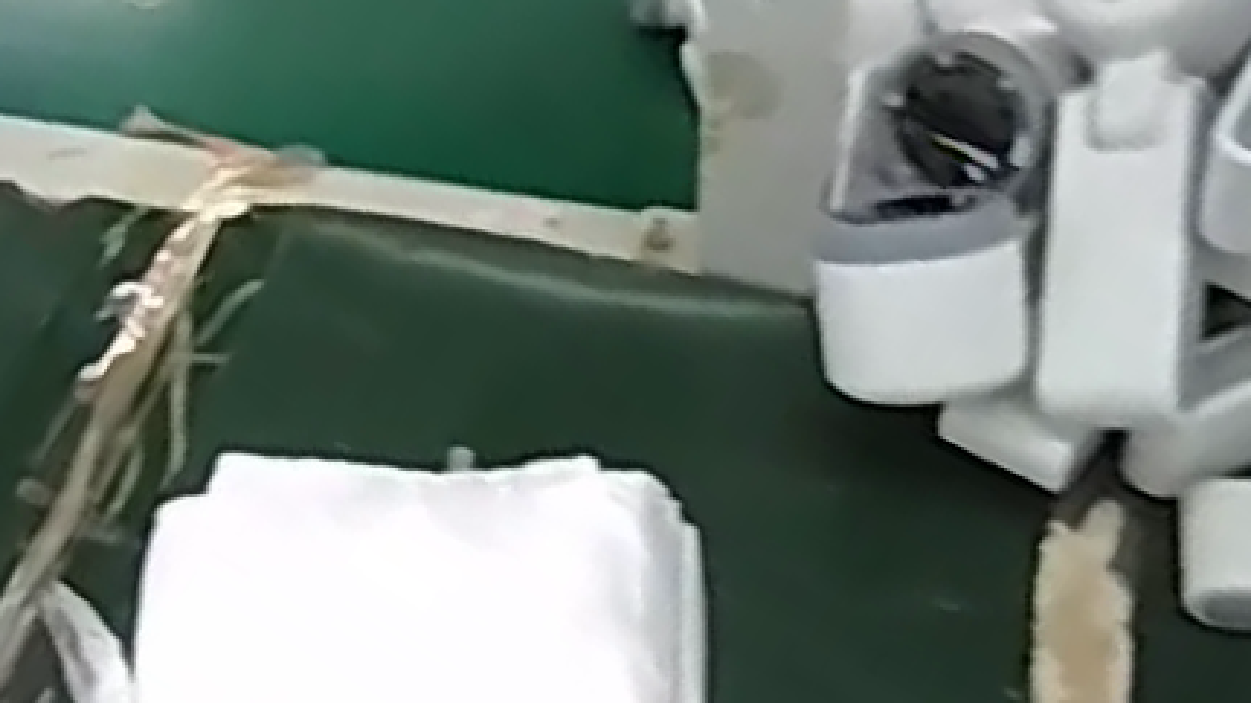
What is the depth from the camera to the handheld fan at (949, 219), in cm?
55.1
